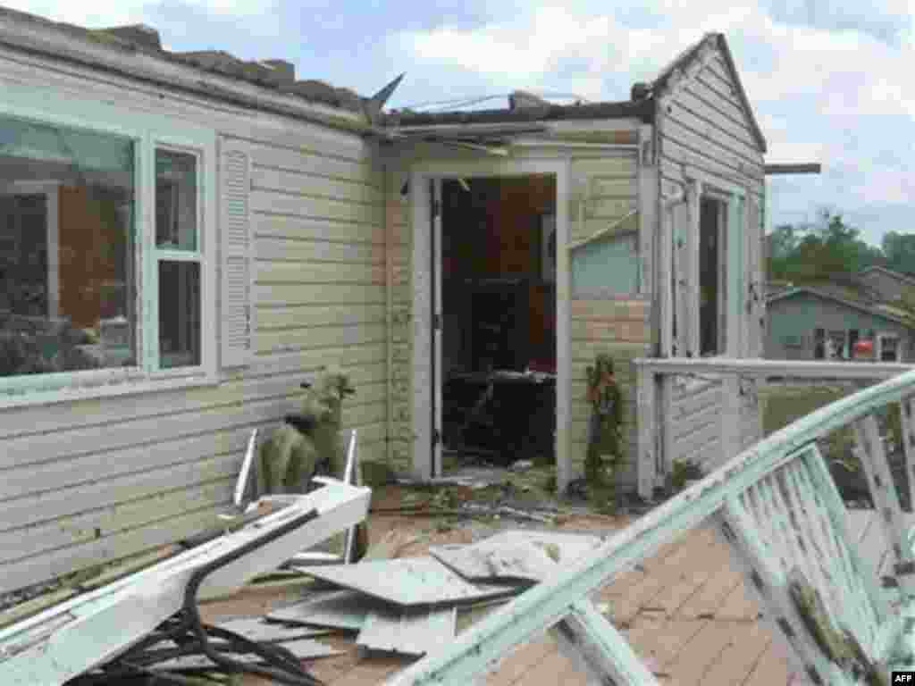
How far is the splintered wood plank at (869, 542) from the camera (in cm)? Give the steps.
Endpoints: (862, 509), (881, 576)
Physical size ≈ 33.6 cm
Size in the image = √((881 − 862)² + (576 − 509)²) = 70 px
Focal length ≈ 1220 px
Distance = focal length × physical size / size in the image = 1220 × 33.6 / 70 = 585.6 cm
